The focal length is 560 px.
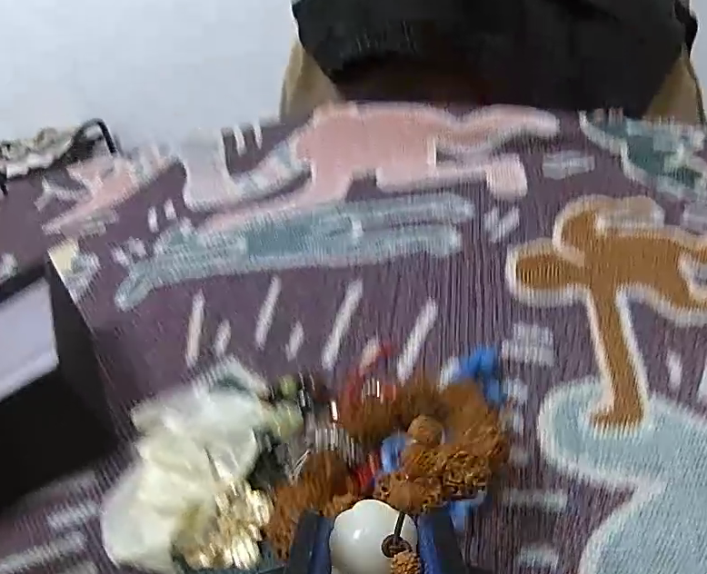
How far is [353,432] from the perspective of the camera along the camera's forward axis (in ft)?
0.663

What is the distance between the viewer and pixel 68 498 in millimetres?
229

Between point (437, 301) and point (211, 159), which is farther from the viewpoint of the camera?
point (211, 159)

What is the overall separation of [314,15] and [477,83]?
8.42 inches

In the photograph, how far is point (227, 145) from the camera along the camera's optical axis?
492 mm

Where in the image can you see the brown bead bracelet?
[417, 460]

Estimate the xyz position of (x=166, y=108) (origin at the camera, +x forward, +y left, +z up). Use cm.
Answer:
(179.6, 63.6, 63.4)

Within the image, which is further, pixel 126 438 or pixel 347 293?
pixel 347 293

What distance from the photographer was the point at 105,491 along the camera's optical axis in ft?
0.750

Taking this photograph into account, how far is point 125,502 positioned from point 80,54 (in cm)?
193.3

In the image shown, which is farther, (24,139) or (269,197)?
(24,139)

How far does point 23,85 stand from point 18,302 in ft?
6.371

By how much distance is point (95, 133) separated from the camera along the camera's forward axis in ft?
5.897

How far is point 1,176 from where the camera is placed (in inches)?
68.27

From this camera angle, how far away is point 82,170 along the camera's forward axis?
534 mm

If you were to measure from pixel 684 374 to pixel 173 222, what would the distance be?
0.371m

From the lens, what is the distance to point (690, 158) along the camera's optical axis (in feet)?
1.250

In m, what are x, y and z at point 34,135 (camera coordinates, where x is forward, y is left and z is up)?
(1.879, 1.229, 0.638)
